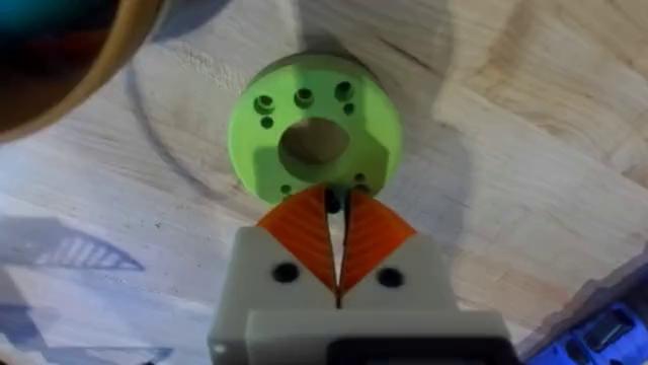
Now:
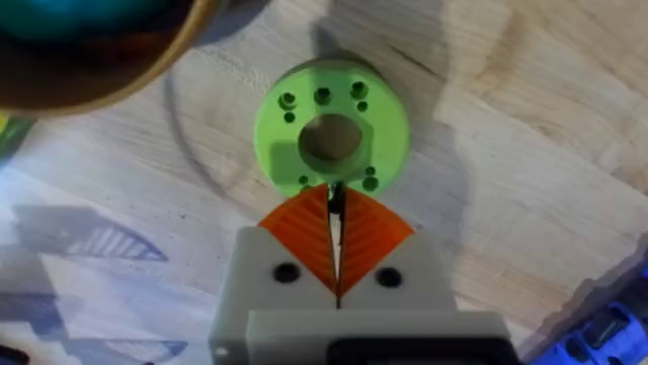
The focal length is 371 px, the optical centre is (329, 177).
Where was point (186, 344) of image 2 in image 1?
[171, 350]
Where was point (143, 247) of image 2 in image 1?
[116, 257]
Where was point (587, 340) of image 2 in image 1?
[588, 342]
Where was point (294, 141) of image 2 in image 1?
[274, 147]
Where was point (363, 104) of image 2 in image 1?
[350, 106]
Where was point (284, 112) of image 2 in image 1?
[260, 116]
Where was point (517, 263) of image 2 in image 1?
[518, 265]
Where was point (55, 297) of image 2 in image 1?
[27, 308]
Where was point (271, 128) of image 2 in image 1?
[247, 133]
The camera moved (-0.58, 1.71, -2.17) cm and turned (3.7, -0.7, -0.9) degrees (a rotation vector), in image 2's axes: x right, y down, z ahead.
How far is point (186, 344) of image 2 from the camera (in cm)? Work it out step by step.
In image 1: (171, 350)
Lens distortion: small
Corrected for the turn = (171, 350) rotated by (-3.7, 0.7, 0.9) degrees = (168, 377)
Disparity in y = 377 − 344 = 33 px
Pixels from centre = 377 − 177 = 200 px
Depth = (focal length × move down − pixels from centre × move ahead) / disparity = (371 × 1.71 − 200 × (-2.17)) / 33 = (634.41 − (-434)) / 33 = 1068.41 / 33 = 32.4 cm
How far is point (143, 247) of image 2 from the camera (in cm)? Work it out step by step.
In image 1: (116, 257)
Lens distortion: small
Corrected for the turn = (116, 257) rotated by (-3.7, 0.7, 0.9) degrees = (117, 278)
Disparity in y = 278 − 247 = 31 px
Pixels from centre = 278 − 177 = 101 px
Depth = (focal length × move down − pixels from centre × move ahead) / disparity = (371 × 1.71 − 101 × (-2.17)) / 31 = (634.41 − (-219.17)) / 31 = 853.58 / 31 = 27.5 cm
